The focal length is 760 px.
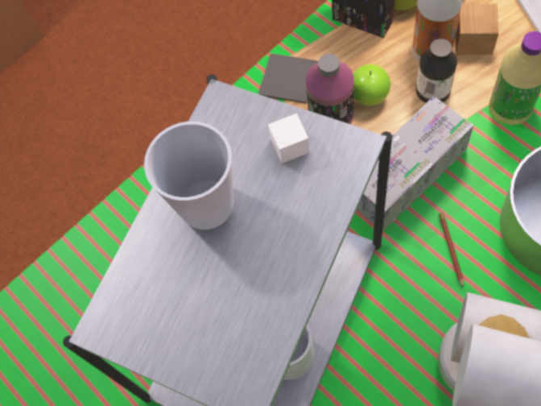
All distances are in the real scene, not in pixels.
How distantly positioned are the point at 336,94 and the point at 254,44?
4.340 feet

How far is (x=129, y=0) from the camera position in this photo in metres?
2.468

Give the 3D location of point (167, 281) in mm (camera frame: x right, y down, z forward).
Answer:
(-103, 78, 755)

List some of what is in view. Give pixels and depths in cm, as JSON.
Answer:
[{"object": "cup", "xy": [192, 172], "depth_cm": 77.7}, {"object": "cube", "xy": [289, 138], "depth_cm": 77.3}, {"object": "tile", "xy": [286, 78], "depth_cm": 121.3}, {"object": "bottle", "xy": [520, 80], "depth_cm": 104.3}]

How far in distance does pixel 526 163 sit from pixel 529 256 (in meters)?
0.125

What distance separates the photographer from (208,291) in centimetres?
74.7

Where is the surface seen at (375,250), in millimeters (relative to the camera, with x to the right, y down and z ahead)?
(150, 68, 1086)

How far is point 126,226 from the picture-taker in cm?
113.9

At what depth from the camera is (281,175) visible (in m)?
0.792

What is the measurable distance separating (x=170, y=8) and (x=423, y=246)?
1.615 meters

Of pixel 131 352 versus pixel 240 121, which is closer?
pixel 131 352

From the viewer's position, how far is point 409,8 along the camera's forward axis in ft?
4.027

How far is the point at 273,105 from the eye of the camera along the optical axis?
0.827 metres

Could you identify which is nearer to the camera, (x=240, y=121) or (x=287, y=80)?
(x=240, y=121)

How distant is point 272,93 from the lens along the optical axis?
47.42 inches

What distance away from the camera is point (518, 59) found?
1033 mm

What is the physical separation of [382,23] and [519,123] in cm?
26.1
